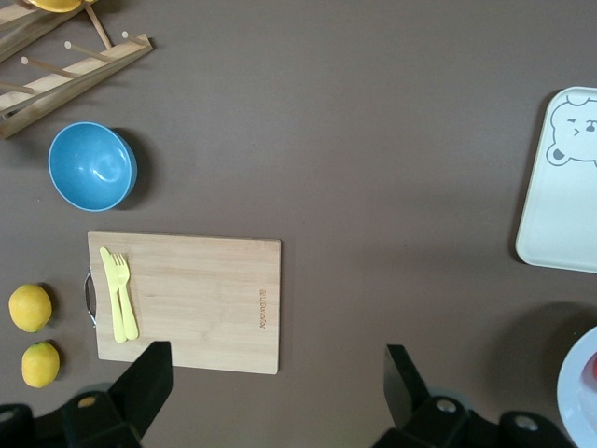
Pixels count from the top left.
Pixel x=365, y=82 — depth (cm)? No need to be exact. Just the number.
54
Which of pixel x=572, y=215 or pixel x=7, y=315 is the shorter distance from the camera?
pixel x=572, y=215
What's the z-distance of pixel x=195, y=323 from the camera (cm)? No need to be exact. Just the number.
63
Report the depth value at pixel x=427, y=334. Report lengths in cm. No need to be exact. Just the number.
61
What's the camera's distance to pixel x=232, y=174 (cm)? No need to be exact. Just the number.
58
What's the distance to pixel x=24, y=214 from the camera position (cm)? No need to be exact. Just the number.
63
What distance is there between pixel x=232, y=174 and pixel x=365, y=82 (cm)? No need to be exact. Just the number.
25
